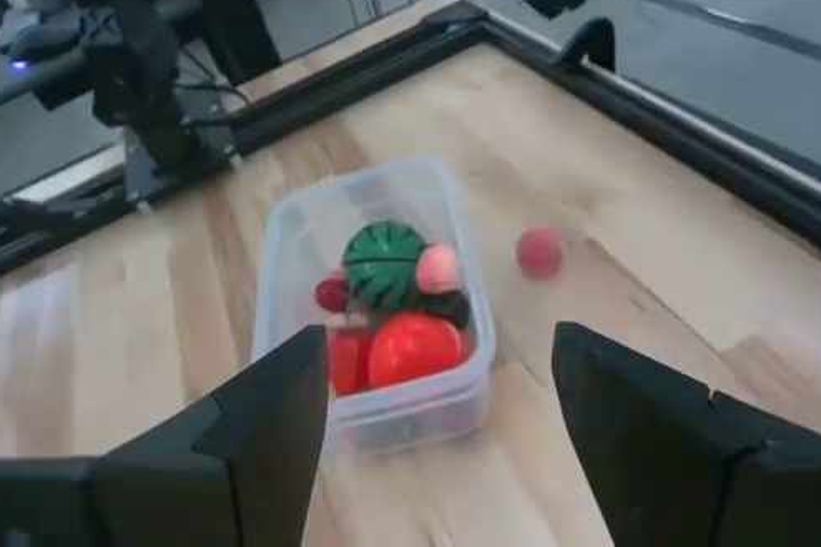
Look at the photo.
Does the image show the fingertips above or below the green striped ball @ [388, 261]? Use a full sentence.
In the image, the fingertips are below the green striped ball @ [388, 261].

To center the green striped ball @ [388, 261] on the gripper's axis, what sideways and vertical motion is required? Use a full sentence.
Aligning the claw with the green striped ball @ [388, 261] in the gripper's own frame takes 0.5 in to the left and 2.7 in down.

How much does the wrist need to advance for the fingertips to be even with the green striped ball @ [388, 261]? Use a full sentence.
Only counting the approach direction, the green striped ball @ [388, 261] is forward of the fingertip plane by 8.5 in.

